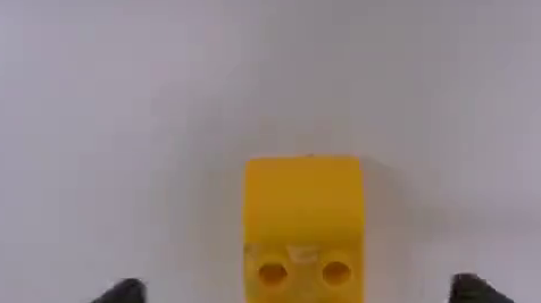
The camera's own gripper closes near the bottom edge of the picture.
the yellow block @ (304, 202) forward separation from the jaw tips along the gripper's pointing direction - 0.02 meters.
